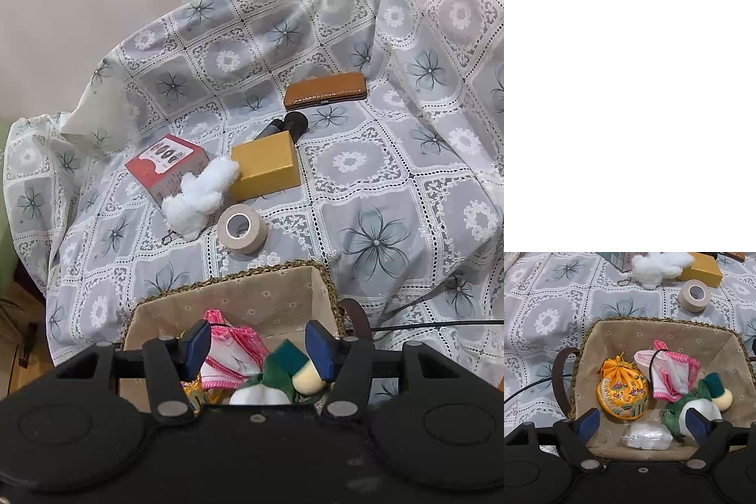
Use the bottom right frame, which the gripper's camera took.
(1) Would you mind estimating how wide the orange pouch at (621, 394) is, in mm? Leave out the unit.
Solution: 70
(2) Give me the depth of the yellow box at (702, 269). Use mm. Leave out the unit.
Solution: 277
